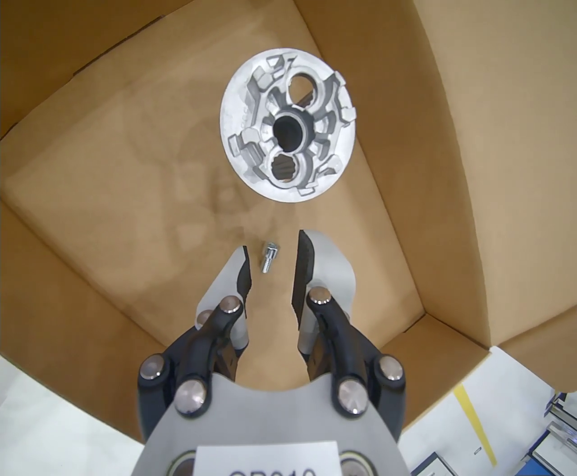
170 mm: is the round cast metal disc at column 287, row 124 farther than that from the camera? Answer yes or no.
No
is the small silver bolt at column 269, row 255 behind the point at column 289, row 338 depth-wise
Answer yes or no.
No
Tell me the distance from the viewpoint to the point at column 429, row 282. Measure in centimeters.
19.1 cm
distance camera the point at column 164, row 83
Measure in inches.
4.6 in
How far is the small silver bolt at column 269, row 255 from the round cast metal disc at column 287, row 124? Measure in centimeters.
9.1 cm
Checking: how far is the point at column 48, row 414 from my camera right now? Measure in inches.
6.2 in
